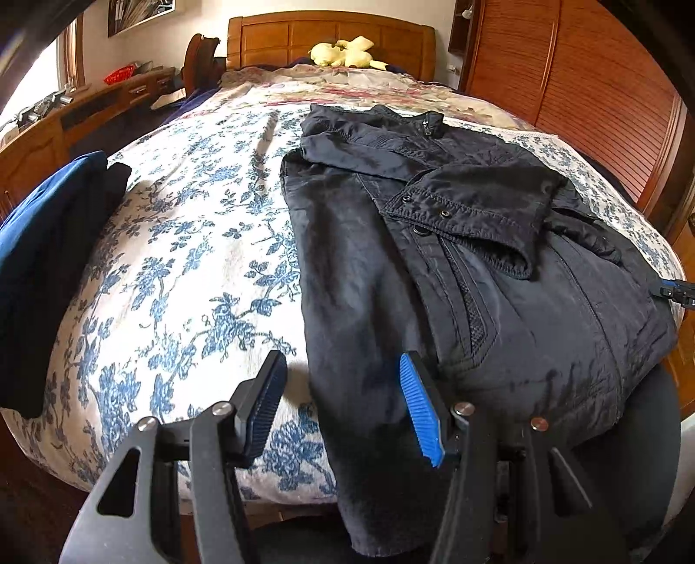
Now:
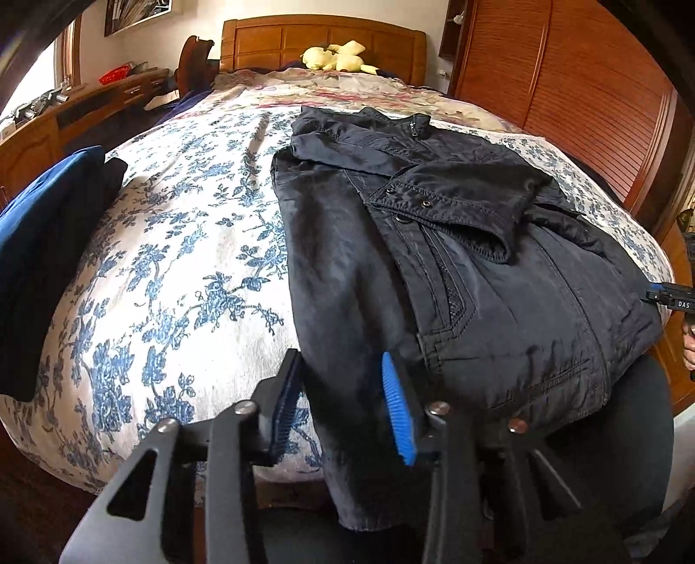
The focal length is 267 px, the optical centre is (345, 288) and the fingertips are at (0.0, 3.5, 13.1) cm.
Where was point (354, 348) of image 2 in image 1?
[372, 383]
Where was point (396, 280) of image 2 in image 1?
[415, 303]
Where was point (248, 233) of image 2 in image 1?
[257, 246]
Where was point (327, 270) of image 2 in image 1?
[342, 293]
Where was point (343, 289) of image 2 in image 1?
[359, 316]
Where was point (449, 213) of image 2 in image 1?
[470, 225]
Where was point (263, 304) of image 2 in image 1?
[274, 332]
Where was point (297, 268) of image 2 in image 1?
[310, 291]
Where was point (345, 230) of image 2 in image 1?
[360, 244]
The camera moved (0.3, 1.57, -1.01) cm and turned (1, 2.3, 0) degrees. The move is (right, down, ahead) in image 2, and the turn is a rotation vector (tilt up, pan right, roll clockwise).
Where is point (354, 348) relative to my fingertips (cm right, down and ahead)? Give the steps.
In image 1: (372, 383)
Lens distortion: small
With the camera's turn undone = (372, 383) rotated by (-1, -2.3, 0) degrees = (361, 388)
Disparity in y = 388 - 348 = 40 px
Pixels from centre = 388 - 288 = 100 px
Depth = (focal length · move down - pixels from centre · move ahead) / disparity = (267 · 1.57 - 100 · (-1.01)) / 40 = (419.19 - (-101)) / 40 = 520.19 / 40 = 13.0 cm
Right of the camera = (x - centre x) · depth / focal length = (354 - 345) · 13.0 / 267 = 0.4 cm
Down from the camera = (y - centre y) · depth / focal length = (348 - 288) · 13.0 / 267 = 2.9 cm
From the fingertips = (right, down, depth) - fingertips = (0.4, 2.9, 13.0) - (0.0, 3.5, 13.1) = (0.4, -0.6, -0.1) cm
If I closed now, would that point be between the fingertips? yes
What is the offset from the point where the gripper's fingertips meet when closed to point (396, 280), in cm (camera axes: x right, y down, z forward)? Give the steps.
In image 1: (415, 303)
Lens distortion: small
With the camera's turn undone = (415, 303) rotated by (-1, -2.3, 0) degrees = (404, 308)
Disparity in y = 308 - 280 = 28 px
Pixels from centre = 308 - 288 = 20 px
Depth = (focal length · move down - pixels from centre · move ahead) / disparity = (267 · 1.57 - 20 · (-1.01)) / 28 = (419.19 - (-20.2)) / 28 = 439.39 / 28 = 15.7 cm
Right of the camera = (x - centre x) · depth / focal length = (396 - 345) · 15.7 / 267 = 3.0 cm
Down from the camera = (y - centre y) · depth / focal length = (280 - 288) · 15.7 / 267 = -0.5 cm
From the fingertips = (right, down, depth) - fingertips = (3.0, -0.5, 15.7) - (0.0, 3.5, 13.1) = (3.0, -4.0, 2.6) cm
If I closed now, would that point be between the fingertips? no
